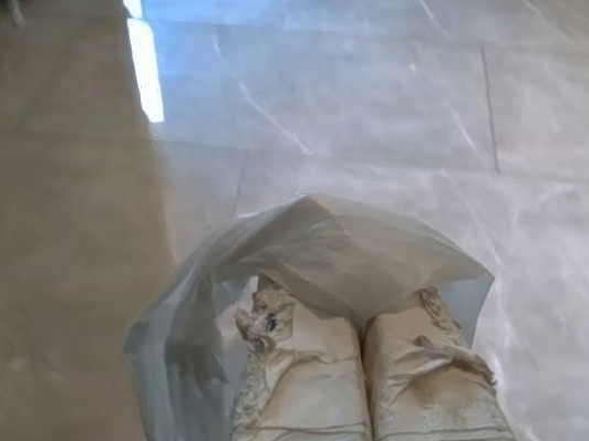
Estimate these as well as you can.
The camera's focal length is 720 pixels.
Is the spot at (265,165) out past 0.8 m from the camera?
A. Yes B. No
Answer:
A. Yes
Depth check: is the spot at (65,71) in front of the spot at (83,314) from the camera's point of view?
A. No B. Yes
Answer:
A. No
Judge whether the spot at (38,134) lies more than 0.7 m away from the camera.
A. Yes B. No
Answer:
A. Yes
